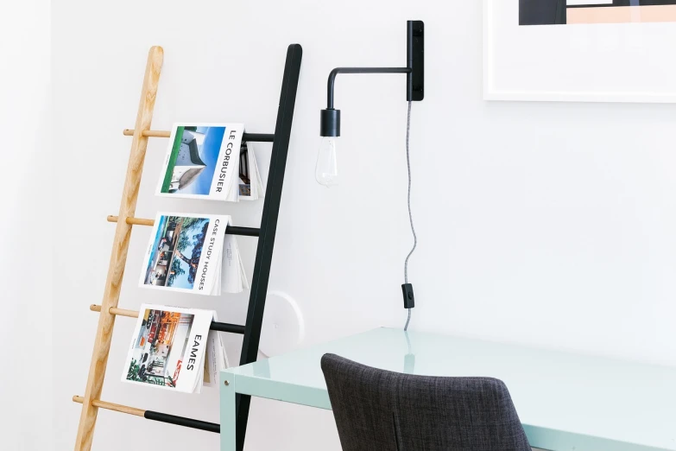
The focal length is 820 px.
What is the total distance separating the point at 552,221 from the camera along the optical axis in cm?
189

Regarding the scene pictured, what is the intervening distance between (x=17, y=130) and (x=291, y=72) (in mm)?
943

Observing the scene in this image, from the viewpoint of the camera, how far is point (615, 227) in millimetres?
1823

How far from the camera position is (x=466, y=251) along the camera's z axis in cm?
200

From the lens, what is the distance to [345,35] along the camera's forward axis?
2.12m

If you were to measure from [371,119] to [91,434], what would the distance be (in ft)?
3.95

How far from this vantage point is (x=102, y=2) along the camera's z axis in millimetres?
2498

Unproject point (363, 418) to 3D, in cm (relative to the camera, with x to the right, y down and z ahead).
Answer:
(4, 31, 134)

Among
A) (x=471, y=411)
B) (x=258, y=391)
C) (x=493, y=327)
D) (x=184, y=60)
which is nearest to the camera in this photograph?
(x=471, y=411)

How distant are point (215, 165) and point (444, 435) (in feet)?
3.82

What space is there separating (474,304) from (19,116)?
1499mm

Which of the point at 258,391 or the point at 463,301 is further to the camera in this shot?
the point at 463,301

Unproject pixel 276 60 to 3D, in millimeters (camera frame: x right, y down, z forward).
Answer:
(-166, -449, 2230)

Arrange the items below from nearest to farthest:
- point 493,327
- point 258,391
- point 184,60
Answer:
point 258,391 < point 493,327 < point 184,60

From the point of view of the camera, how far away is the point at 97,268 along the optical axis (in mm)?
2564

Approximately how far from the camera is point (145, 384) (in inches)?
85.0

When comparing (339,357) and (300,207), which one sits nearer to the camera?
(339,357)

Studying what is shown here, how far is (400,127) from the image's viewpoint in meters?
2.06

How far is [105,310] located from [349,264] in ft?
2.38

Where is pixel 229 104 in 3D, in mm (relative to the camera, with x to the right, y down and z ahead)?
(-307, -342, 2320)

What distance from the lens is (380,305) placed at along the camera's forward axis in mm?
2123

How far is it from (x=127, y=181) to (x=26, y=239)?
0.46 m

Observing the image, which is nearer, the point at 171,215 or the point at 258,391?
the point at 258,391
